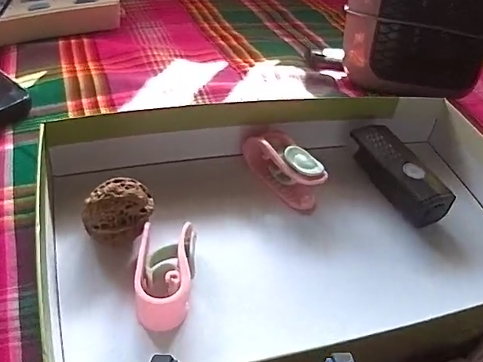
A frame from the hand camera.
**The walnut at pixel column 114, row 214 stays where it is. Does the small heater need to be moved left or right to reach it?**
left

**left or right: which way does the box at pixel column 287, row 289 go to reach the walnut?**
left

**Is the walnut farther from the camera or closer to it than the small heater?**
closer

